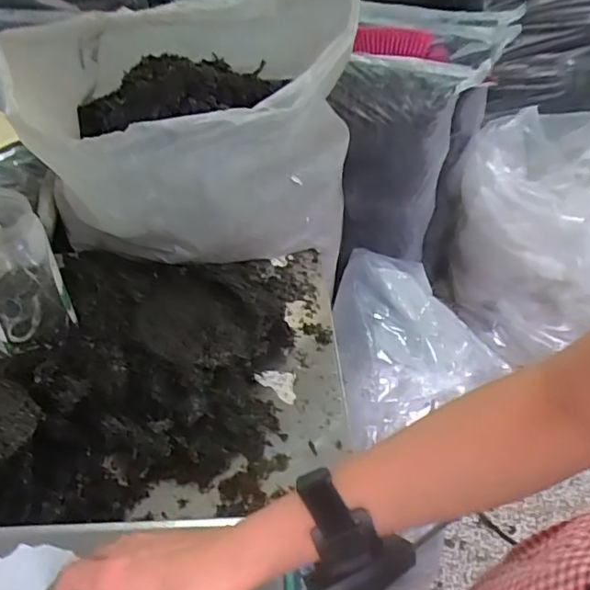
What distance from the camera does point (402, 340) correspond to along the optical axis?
3.474 ft

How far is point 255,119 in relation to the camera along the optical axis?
753mm

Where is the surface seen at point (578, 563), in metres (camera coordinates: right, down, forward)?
(0.187, 0.178, 0.373)

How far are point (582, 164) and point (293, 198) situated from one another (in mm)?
912

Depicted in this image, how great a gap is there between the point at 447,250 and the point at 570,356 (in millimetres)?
1388

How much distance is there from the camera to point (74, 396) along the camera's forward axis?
0.677m

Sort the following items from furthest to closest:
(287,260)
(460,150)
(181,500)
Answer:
(460,150)
(287,260)
(181,500)

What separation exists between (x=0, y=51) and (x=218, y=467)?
0.692 m

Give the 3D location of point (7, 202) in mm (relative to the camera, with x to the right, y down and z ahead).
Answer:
(-368, -118, 718)

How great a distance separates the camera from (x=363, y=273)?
3.789 ft

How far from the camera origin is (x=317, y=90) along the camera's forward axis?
849 mm

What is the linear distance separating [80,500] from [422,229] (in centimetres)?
106.9

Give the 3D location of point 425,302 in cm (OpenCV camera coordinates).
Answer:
(26.1, 1.6, 113.8)

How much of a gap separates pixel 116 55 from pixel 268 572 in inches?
41.53

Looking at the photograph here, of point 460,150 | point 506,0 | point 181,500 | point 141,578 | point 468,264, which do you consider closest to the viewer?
point 141,578

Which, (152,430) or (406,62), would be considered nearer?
(152,430)

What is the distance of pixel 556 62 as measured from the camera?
7.367ft

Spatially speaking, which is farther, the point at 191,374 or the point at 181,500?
the point at 191,374

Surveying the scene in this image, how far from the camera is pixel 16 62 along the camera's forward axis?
0.903m

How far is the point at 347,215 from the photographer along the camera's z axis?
1415mm

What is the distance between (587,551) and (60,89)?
111.6cm

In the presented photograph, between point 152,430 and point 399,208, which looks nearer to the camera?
point 152,430

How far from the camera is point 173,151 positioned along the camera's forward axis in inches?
28.86
